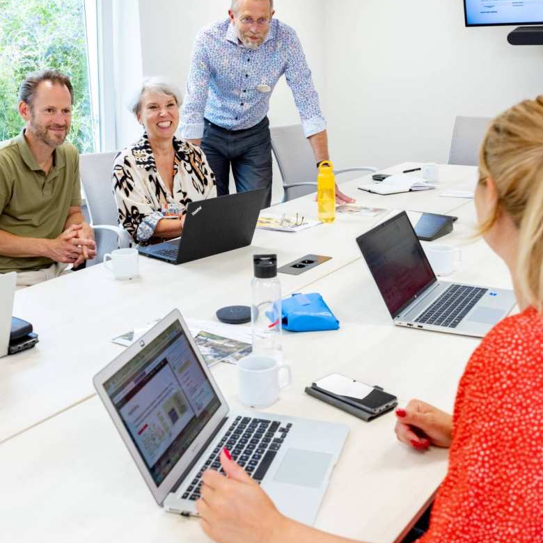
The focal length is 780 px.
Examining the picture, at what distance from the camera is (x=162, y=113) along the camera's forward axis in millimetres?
3010

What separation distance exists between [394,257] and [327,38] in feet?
14.0

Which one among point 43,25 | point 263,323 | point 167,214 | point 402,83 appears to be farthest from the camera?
point 402,83

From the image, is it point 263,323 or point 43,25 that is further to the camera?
point 43,25

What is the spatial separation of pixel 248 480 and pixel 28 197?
6.79 ft

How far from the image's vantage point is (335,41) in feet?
19.3

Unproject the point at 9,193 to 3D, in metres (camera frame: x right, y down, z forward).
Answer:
(-0.97, -0.29, 2.87)

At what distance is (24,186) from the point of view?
2.91 meters

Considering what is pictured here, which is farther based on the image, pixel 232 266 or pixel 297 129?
pixel 297 129

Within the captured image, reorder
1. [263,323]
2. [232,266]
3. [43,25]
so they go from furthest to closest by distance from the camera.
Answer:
[43,25], [232,266], [263,323]

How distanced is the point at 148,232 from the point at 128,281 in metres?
0.53

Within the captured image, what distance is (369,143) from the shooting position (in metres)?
5.95

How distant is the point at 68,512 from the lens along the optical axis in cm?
122

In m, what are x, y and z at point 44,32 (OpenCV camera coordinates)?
(-1.22, -1.28, 4.12)

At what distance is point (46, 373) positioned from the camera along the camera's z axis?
1714 mm

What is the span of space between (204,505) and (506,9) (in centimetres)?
456

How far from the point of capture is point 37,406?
1.57m

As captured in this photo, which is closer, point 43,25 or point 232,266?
point 232,266

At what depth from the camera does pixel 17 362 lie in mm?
1779

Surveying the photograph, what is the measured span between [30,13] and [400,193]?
215 cm

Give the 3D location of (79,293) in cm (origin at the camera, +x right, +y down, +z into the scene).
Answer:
(-56, 6, 225)

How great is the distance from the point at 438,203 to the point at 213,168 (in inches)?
53.7

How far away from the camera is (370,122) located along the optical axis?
591 centimetres
